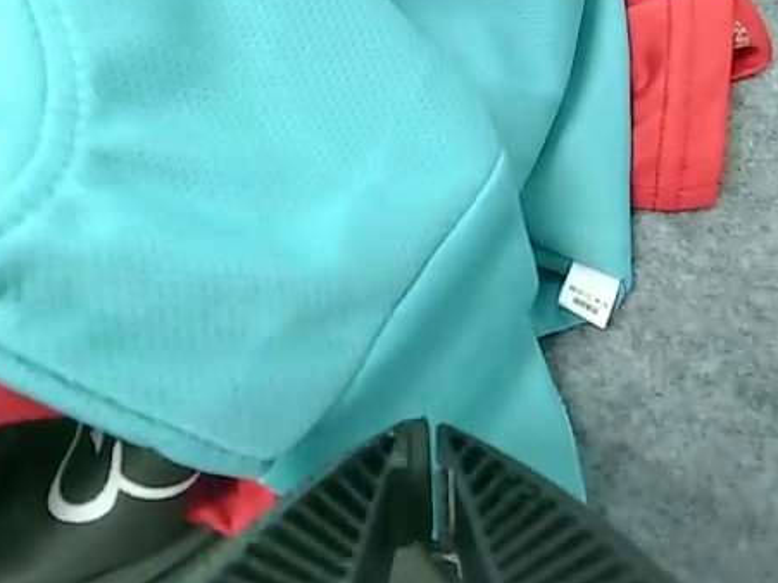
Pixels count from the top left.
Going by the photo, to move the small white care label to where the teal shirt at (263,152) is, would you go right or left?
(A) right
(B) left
(B) left
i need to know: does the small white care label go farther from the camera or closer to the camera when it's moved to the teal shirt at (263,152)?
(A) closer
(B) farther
(A) closer
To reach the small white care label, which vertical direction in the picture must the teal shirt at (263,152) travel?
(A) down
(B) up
(A) down
